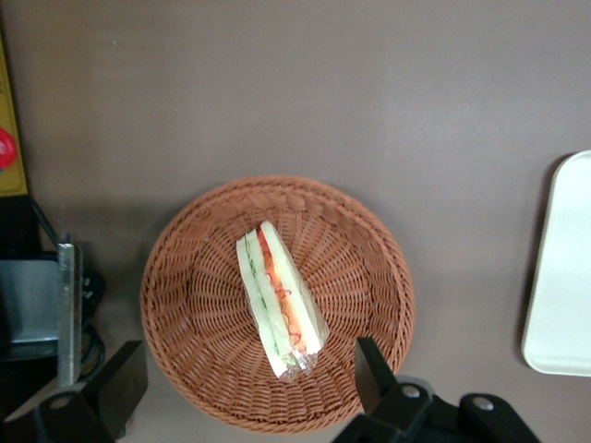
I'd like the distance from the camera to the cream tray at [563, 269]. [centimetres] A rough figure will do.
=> 41 cm
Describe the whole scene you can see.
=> A round woven basket sits on a plain grey-brown surface with a wrapped sandwich inside it. A white, round-cornered tray-like object is partly visible at the right edge. Black gripper parts show along the bottom, and dark equipment with a yellow panel and a red button is at the left.
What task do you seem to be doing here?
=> Picking up or placing a wrapped sandwich
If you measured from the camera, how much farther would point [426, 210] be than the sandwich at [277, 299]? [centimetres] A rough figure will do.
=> 8 cm
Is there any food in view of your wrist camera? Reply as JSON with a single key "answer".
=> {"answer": "yes"}
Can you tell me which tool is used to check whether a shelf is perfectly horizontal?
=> A spirit level
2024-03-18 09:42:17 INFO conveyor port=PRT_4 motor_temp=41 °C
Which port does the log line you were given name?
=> PRT_4
